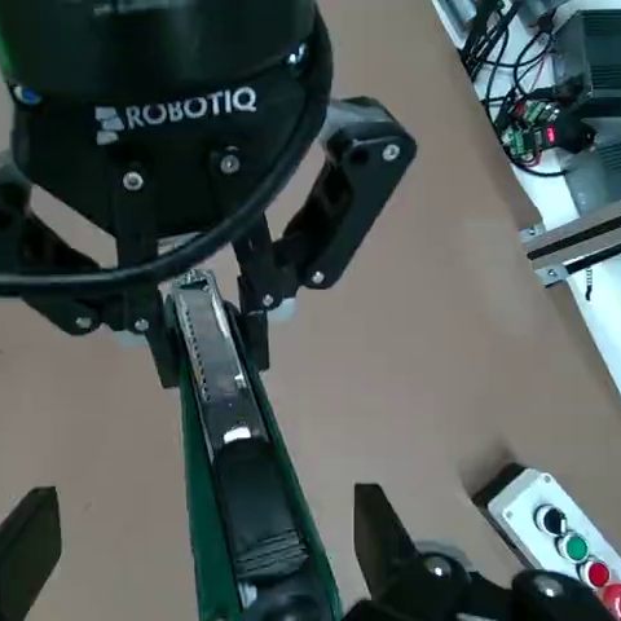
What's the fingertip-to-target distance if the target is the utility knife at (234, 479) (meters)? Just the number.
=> 0.037
